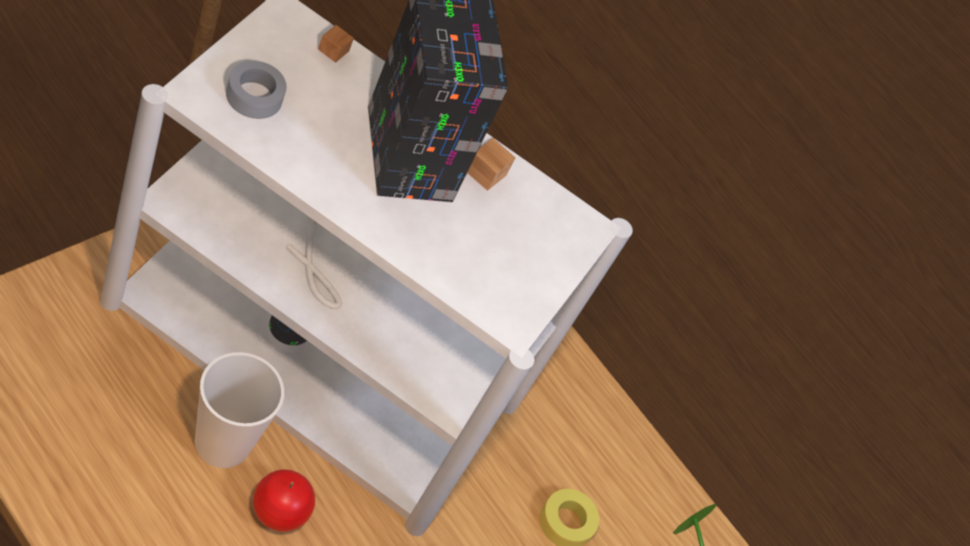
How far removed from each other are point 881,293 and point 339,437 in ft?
5.24

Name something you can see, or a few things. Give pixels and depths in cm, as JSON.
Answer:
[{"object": "cube", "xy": [336, 43], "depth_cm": 140.8}]

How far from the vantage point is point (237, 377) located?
151.0 cm

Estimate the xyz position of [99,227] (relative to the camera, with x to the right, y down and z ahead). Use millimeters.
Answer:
(-608, -71, 2458)

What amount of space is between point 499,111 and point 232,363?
4.750ft

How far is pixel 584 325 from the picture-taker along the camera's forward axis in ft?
8.68

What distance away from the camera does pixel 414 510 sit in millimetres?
1532

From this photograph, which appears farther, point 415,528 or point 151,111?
point 415,528

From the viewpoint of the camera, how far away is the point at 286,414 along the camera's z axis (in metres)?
1.57

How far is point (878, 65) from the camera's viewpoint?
3.26m

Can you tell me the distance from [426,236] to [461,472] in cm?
24.3

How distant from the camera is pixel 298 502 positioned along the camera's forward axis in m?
1.48

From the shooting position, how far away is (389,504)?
61.57 inches

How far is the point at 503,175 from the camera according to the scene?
1400 millimetres

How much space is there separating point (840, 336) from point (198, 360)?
154.0 cm

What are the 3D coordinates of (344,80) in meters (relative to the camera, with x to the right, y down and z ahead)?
(-0.128, -0.175, 1.415)

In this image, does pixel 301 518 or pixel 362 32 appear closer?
pixel 301 518

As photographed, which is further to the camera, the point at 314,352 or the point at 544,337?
the point at 314,352
